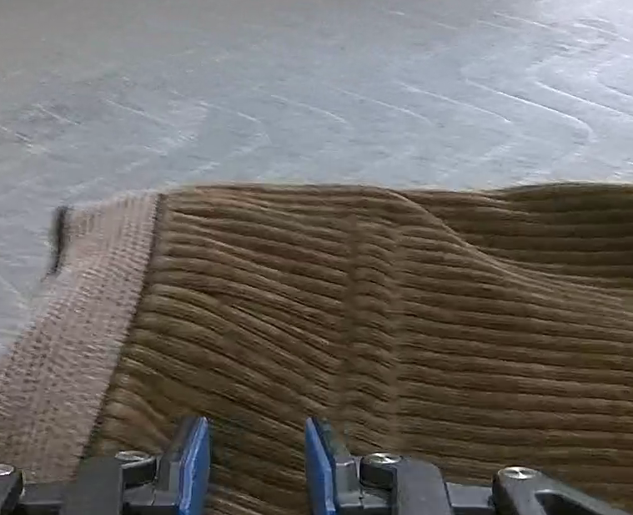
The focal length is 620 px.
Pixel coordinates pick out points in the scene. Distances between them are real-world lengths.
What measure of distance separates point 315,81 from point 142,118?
114 mm

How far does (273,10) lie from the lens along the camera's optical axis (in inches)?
19.67

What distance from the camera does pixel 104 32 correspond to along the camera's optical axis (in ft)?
1.603

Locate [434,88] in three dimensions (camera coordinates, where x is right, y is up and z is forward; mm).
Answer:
(76, 108, 382)

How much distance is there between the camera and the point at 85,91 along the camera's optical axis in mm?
405

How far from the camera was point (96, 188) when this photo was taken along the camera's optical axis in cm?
31.4

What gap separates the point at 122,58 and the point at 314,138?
7.90 inches

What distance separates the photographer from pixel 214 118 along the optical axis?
360 millimetres

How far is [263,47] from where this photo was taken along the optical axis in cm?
43.9

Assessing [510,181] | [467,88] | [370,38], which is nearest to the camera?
[510,181]

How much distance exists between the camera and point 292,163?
318mm

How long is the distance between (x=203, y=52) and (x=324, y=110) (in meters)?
0.133

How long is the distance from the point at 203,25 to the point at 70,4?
191 millimetres

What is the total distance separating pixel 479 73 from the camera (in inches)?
15.57

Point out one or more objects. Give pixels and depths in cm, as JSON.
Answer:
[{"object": "grey mattress", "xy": [278, 73], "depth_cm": 40.4}]

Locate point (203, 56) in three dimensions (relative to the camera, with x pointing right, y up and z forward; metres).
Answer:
(-0.081, 0.148, 0.434)

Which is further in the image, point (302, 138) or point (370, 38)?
point (370, 38)
